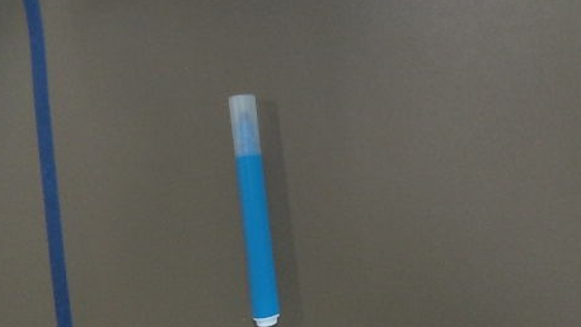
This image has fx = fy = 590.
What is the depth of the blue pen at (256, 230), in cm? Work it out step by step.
Physical span ~ 13.2 cm
Edges: (241, 94), (267, 326)
Span in the image = sqrt((267 - 241)**2 + (326 - 94)**2) = 233 px
Depth = focal length * physical span / span in the image = 590 * 13.2 / 233 = 33.4 cm
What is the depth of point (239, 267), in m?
0.344
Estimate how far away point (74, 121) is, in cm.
36.3
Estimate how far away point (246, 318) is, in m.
0.342
